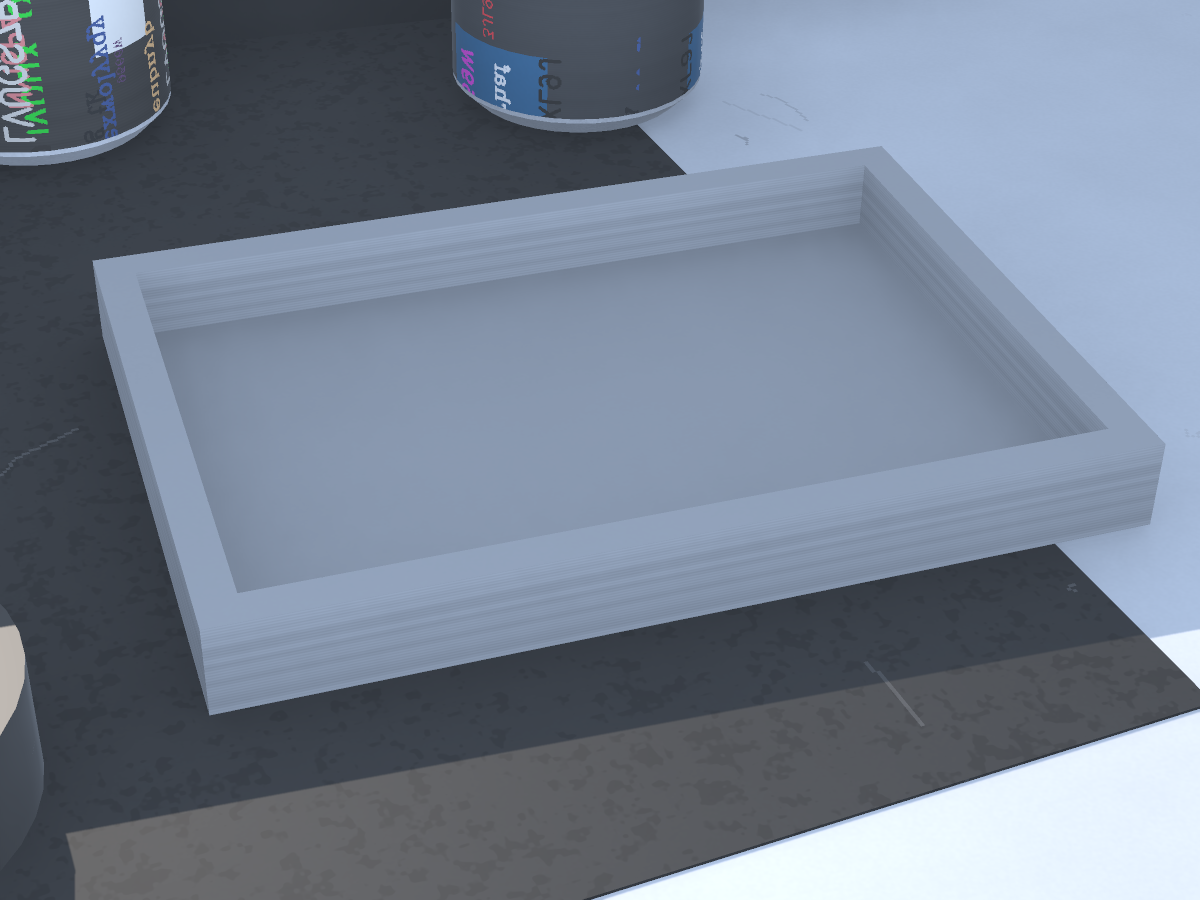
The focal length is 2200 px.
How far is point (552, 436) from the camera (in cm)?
35.8
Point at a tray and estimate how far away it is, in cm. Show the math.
Pixel: (592, 418)
Endpoints: (146, 489), (1035, 308)
Size in pixels = √((1035 − 146)² + (489 − 308)²) = 907 px
True size ≈ 14.9 cm
Depth = focal length × true size ÷ size in pixels = 2200 × 14.9 ÷ 907 = 36.1 cm
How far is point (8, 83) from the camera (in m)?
0.42
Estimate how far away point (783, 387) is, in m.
0.37
